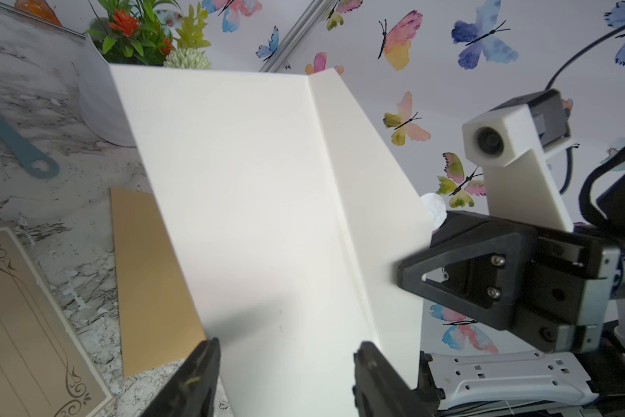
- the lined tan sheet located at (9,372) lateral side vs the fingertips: left
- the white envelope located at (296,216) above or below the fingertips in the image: above
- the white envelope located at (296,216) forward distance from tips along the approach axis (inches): 2
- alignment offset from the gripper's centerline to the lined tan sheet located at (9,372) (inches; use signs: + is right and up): [-9, -5]
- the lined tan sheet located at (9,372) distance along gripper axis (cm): 6
